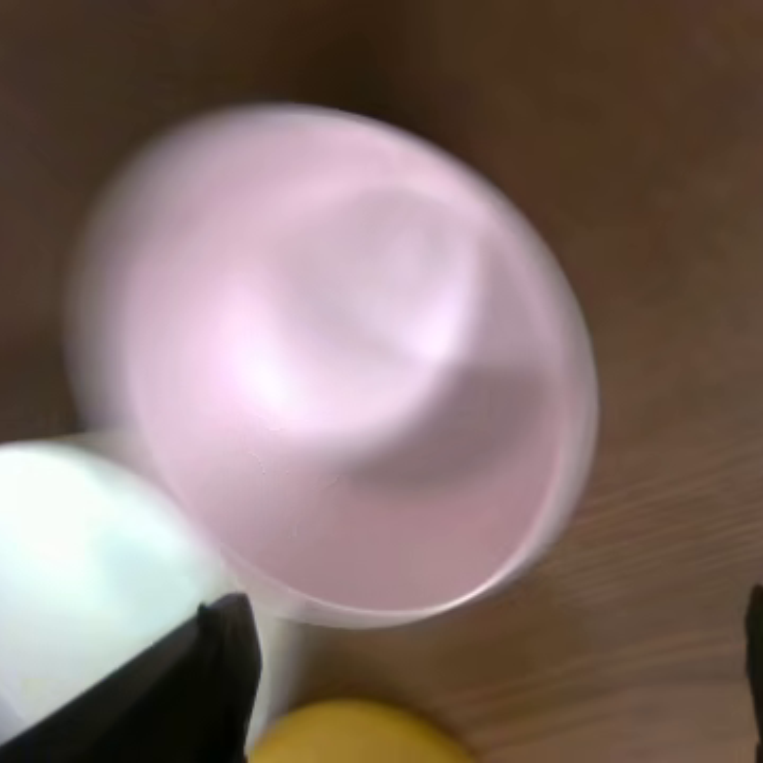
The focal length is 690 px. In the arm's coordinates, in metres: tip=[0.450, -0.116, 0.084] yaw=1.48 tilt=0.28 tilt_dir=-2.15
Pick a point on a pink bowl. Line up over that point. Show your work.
Pink bowl: at (333, 363)
Spot straight below the gripper: (576, 403)
Gap right in the picture ~ -0.070 m
Gap up in the picture ~ 0.007 m
Picture right, in the arm's axes = (cos(yaw), sin(yaw)) = (cos(1.48), sin(1.48)) = (0.091, 0.996)
Picture up, in the arm's axes = (-sin(yaw), cos(yaw)) = (-0.996, 0.091)
Move = gap right * picture right + gap up * picture up = -0.070 * (0.091, 0.996) + 0.007 * (-0.996, 0.091) = (-0.013, -0.069) m
Target = tip + move = (0.450, -0.116) + (-0.013, -0.069) = (0.437, -0.185) m
Distance to move = sqrt((-0.013)**2 + (-0.069)**2) = 0.070 m
Lined up already (within 0.02 m)? 0.070 >= 0.02, so no
